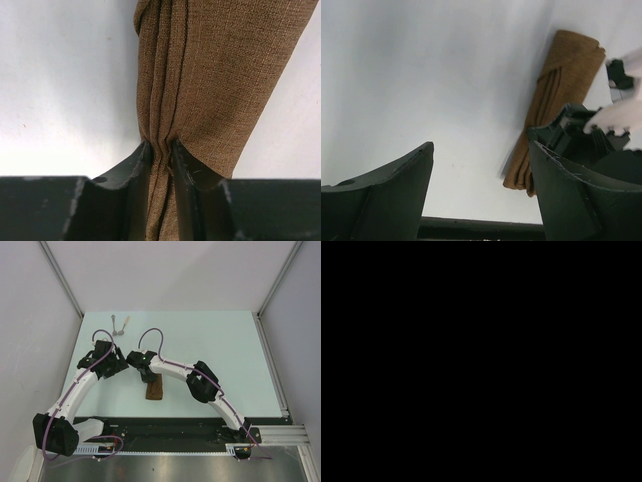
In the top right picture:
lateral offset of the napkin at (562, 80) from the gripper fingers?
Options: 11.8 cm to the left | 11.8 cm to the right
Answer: 11.8 cm to the right
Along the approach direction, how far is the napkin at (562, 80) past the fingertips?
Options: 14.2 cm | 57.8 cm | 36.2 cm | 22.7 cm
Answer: 14.2 cm
